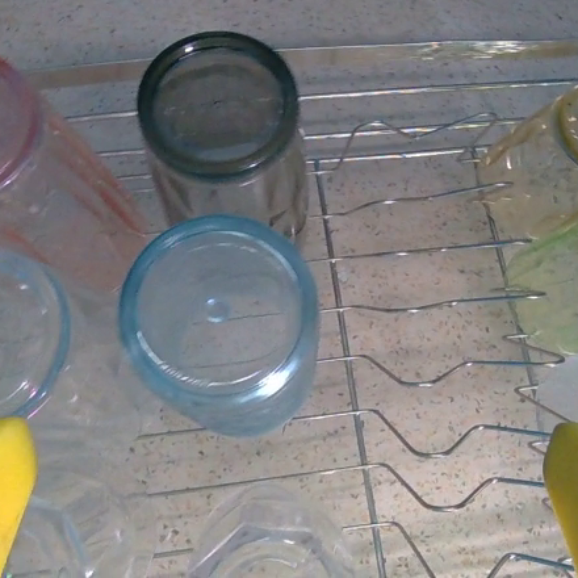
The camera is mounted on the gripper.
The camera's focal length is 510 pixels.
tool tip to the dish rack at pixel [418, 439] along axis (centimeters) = 16.3
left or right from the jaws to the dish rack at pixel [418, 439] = right
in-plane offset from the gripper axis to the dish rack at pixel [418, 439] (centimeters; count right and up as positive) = [8.1, -16.5]
